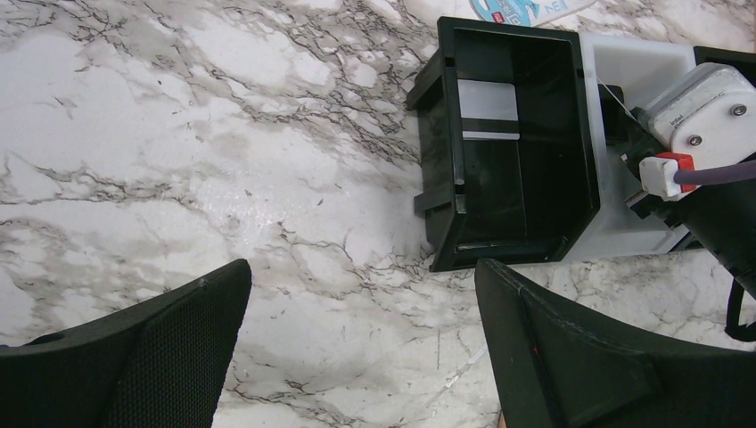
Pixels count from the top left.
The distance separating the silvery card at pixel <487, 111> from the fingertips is 0.256 m.
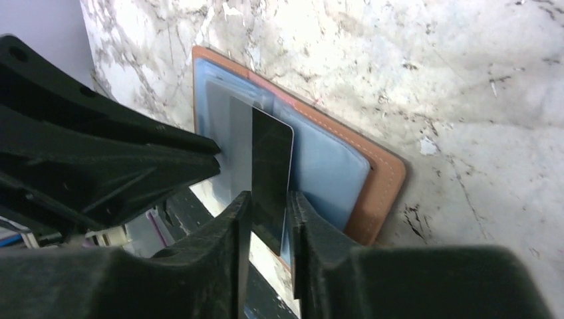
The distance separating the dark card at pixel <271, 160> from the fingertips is 0.020 m.
